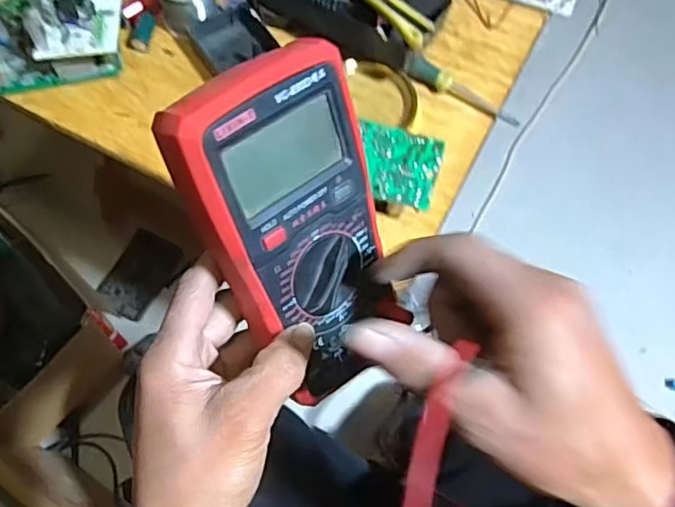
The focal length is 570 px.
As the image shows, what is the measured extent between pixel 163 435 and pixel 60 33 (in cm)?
40.0

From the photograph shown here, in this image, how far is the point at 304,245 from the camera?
0.944 feet

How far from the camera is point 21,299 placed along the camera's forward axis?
0.862 m

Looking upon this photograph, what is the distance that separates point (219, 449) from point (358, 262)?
125mm

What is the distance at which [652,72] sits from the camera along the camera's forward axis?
1258mm

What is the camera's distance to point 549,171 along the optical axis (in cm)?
120.2

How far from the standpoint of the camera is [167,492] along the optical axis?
0.252 m

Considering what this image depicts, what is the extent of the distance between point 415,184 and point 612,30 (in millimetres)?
1024

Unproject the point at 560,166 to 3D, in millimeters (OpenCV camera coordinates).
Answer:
(442, -168, 1205)

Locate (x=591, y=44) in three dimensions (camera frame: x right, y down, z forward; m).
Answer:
(0.516, -0.425, 1.262)

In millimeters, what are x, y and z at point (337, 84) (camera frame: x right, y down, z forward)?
(-1, -77, 273)

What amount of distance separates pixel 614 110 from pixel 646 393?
0.580 metres

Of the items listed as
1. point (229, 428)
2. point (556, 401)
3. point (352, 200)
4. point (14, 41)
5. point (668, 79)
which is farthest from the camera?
point (668, 79)

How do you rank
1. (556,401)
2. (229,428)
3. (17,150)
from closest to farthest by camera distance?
(556,401) → (229,428) → (17,150)

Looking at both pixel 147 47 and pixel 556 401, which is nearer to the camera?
pixel 556 401

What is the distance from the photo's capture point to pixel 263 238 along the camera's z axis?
0.269 meters

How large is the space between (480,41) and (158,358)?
45.3 centimetres

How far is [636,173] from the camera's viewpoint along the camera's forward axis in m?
1.197

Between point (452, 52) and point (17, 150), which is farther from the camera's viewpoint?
point (17, 150)

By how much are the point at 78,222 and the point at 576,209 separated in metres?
0.976

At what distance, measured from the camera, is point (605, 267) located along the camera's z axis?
3.620 feet

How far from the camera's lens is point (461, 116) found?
0.540 meters

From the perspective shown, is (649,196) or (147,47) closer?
(147,47)
